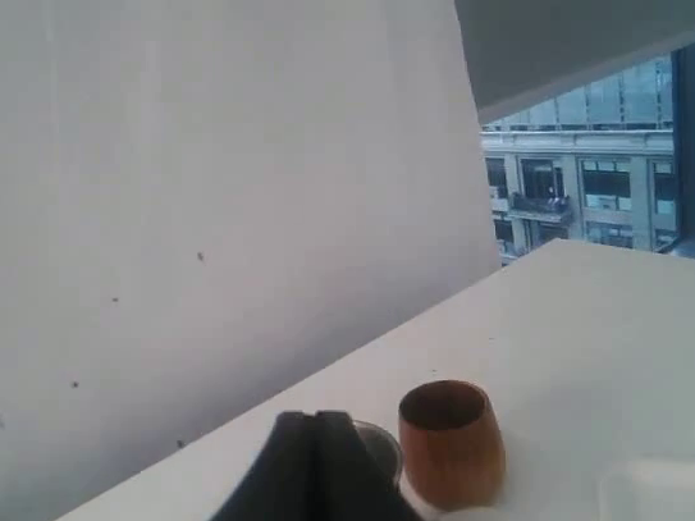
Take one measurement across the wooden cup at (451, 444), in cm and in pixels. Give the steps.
Actual size ≈ 9.2 cm
Opposite edges: (442, 382), (461, 507)
Size in pixels = √((461 - 442)² + (507 - 382)²) = 126 px
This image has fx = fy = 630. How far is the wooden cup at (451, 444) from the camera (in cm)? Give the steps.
Depth = focal length · actual size / size in pixels = 630 · 9.2 / 126 = 46.0 cm
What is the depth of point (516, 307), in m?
0.774
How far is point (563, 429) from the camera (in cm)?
54.5
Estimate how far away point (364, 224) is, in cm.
77.3
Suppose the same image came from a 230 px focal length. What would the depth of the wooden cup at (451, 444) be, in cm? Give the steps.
Depth = focal length · actual size / size in pixels = 230 · 9.2 / 126 = 16.8 cm
